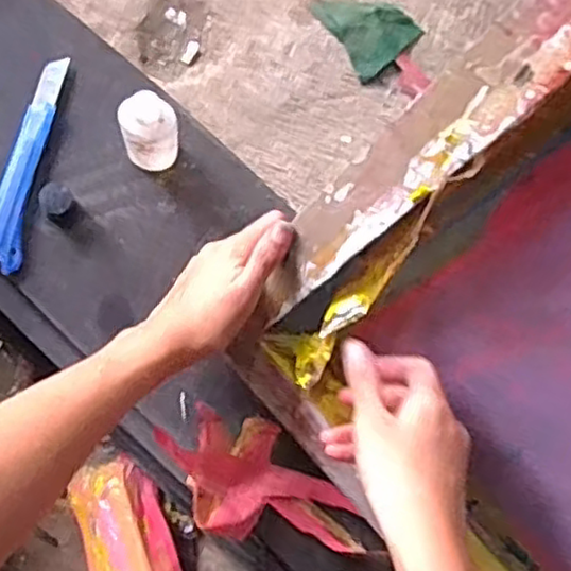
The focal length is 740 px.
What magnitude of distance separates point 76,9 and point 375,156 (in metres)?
0.376

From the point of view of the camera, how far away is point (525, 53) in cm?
35.0

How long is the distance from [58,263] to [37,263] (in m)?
0.016

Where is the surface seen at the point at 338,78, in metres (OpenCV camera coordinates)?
(0.043, -0.183, 0.661)

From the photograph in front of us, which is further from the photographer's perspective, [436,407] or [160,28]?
[160,28]

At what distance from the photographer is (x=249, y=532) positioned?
0.527m

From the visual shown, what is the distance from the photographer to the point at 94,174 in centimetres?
55.2

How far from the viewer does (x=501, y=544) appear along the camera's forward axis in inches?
20.56

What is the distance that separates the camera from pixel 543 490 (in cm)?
49.1

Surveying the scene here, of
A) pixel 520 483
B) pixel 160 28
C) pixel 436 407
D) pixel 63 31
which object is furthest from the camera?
pixel 160 28

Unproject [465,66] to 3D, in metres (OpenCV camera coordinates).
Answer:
(0.082, -0.104, 0.366)

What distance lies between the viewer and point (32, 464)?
32.6 cm

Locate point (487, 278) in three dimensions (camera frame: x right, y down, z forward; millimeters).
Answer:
(108, -5, 439)

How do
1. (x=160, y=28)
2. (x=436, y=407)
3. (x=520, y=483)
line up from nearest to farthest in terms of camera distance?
(x=436, y=407)
(x=520, y=483)
(x=160, y=28)

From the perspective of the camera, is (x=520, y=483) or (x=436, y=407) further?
(x=520, y=483)

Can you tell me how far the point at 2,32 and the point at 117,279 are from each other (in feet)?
0.724

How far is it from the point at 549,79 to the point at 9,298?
381 mm

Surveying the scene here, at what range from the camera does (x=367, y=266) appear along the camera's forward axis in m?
0.459

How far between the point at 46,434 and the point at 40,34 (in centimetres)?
35.4

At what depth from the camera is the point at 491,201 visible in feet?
1.370

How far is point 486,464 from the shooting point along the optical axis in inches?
19.47

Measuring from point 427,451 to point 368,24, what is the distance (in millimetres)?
413
